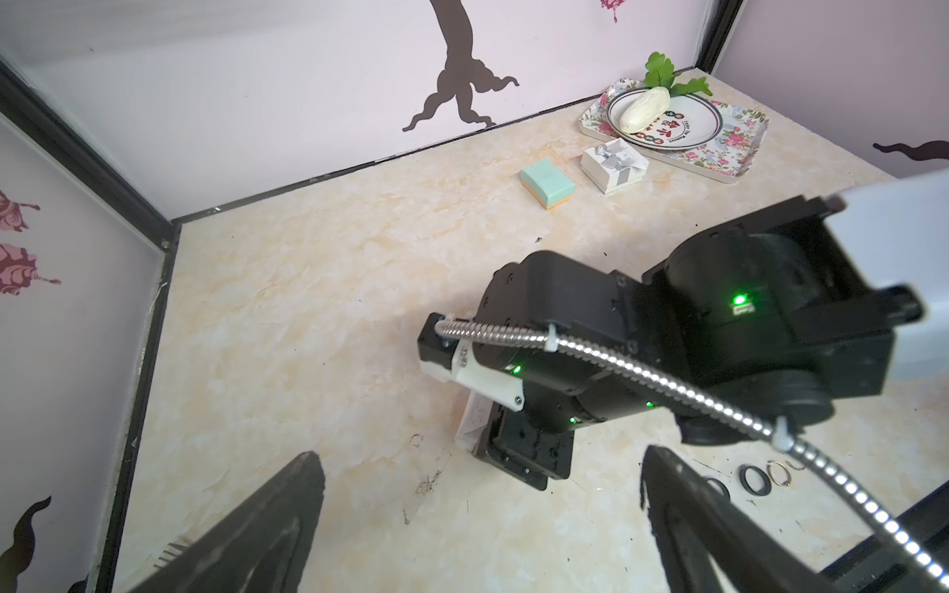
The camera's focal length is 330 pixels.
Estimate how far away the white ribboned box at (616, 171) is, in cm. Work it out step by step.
Physical size ~ 7.5 cm
Endpoints: (606, 142), (622, 187)
Size in pixels = sqrt((622 - 606)**2 + (187 - 142)**2) = 48 px
Distance from the camera = focal length * physical size / size in pixels = 330 * 7.5 / 48 = 51.6 cm
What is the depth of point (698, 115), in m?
0.61
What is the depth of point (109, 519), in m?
0.34
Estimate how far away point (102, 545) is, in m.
0.33
